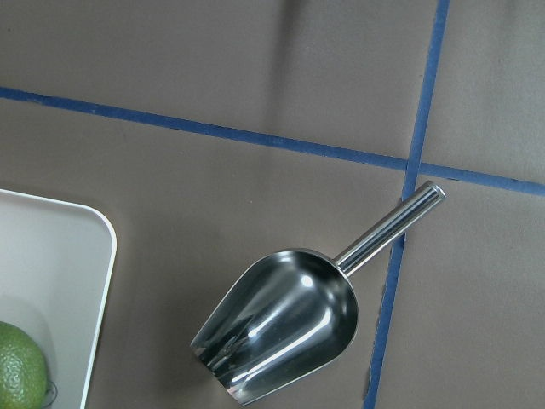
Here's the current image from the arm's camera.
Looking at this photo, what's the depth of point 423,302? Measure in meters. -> 0.344 meters
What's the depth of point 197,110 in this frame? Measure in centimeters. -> 35.3 centimeters
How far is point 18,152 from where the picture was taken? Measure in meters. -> 0.356 meters
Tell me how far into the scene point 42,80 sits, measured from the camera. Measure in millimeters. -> 357 millimeters
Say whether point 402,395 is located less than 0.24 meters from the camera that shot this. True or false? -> False
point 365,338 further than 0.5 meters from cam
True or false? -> False
